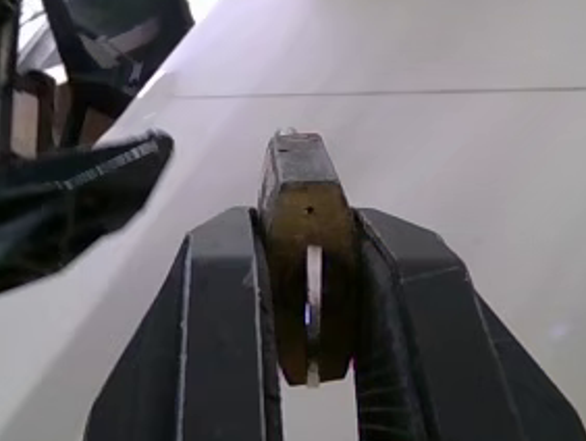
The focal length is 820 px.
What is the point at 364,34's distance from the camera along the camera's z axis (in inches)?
17.48

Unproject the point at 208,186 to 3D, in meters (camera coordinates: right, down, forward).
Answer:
(-0.047, -0.019, 0.454)

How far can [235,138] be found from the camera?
47.2 centimetres

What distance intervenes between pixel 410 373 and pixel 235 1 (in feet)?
1.98

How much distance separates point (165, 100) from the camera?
1.997ft

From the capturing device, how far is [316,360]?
9.3cm

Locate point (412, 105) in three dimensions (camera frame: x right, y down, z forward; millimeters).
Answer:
(51, -50, 362)

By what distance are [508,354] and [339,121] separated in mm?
335

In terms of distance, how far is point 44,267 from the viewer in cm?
17.6

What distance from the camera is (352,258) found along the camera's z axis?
9.2 centimetres

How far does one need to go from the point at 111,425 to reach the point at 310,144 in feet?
0.20

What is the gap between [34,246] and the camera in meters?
0.17

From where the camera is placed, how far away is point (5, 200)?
0.537ft

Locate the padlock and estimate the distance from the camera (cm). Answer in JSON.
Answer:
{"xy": [300, 221], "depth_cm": 9.4}
